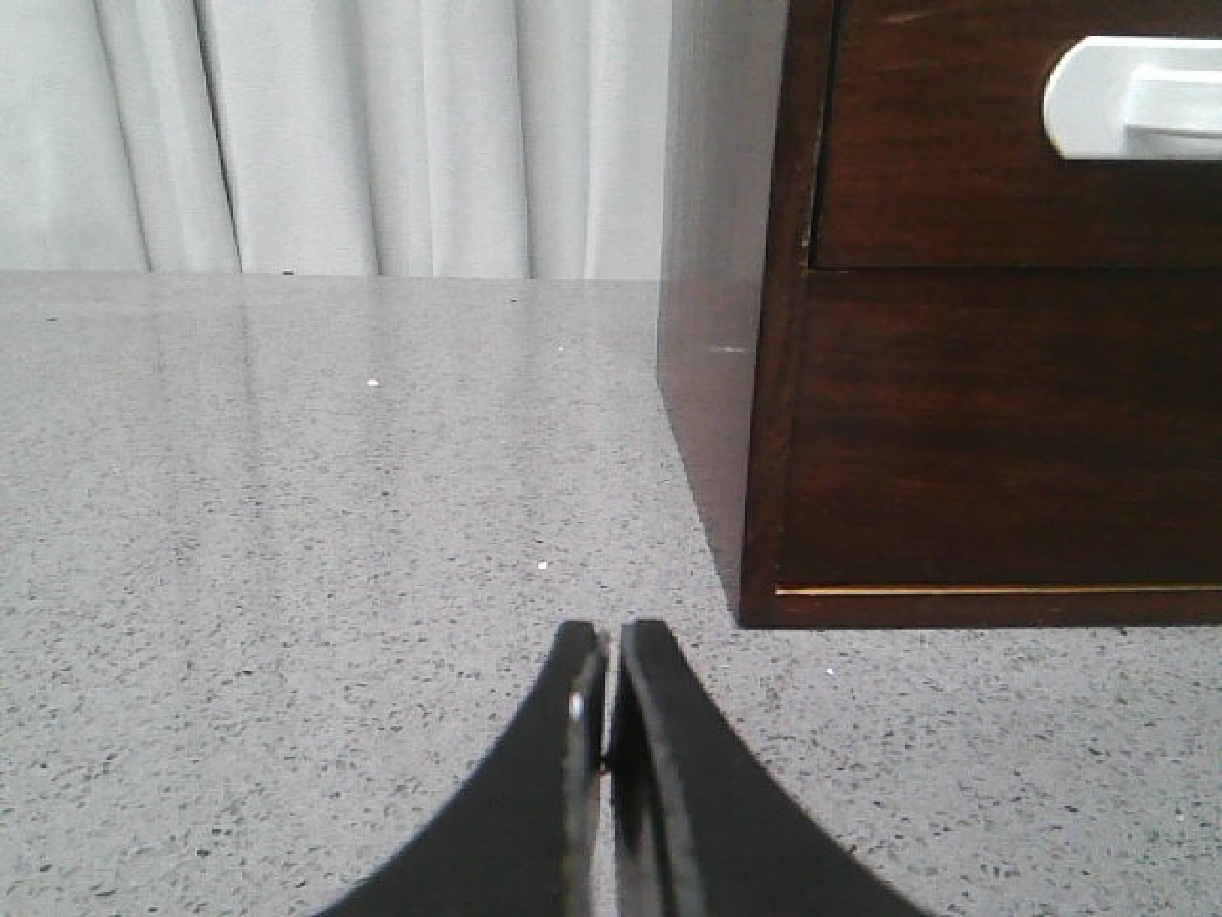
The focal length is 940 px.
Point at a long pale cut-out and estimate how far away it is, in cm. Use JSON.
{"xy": [1137, 98], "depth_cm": 24.3}
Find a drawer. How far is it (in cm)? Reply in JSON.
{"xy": [993, 172], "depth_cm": 25.6}
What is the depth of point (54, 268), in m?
0.755
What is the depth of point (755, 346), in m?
0.273
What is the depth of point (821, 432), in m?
0.281
